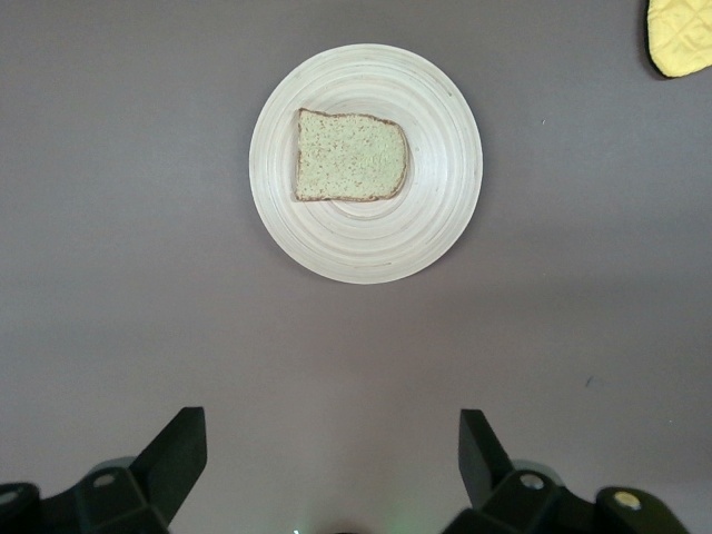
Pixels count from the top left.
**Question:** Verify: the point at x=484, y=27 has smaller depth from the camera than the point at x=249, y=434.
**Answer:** Yes.

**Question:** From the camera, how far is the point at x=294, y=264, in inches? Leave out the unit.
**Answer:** 24.7

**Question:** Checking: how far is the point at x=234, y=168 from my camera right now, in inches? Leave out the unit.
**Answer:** 23.8

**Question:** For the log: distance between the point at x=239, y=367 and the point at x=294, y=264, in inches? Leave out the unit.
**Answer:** 7.2

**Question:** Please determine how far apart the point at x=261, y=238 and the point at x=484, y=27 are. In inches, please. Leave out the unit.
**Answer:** 16.2

